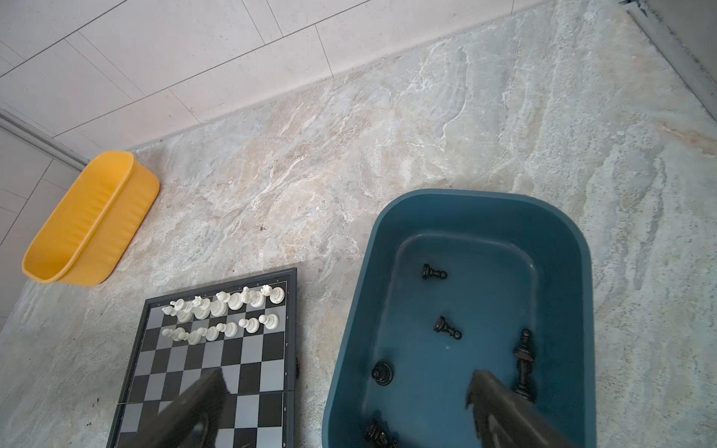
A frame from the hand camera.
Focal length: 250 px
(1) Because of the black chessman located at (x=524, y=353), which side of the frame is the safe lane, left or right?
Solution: Left.
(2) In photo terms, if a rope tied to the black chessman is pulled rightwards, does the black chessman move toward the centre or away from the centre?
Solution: Away from the centre.
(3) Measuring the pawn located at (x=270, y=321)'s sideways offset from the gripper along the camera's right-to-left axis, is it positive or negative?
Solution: Positive.
